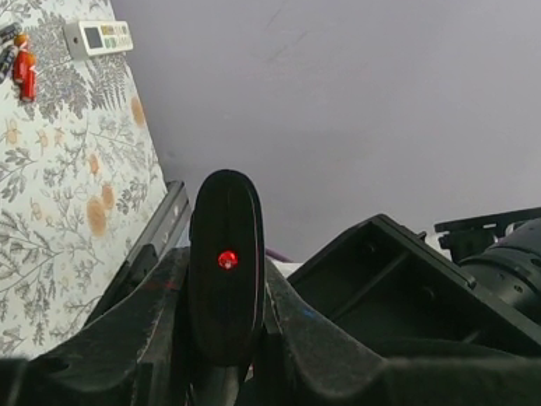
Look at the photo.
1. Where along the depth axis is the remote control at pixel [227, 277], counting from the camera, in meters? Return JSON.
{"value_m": 0.103}
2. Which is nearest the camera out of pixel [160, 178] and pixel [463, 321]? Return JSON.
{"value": "pixel [463, 321]"}
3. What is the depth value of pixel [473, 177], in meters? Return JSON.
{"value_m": 0.800}
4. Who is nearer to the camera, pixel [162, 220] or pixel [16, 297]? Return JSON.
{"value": "pixel [16, 297]"}
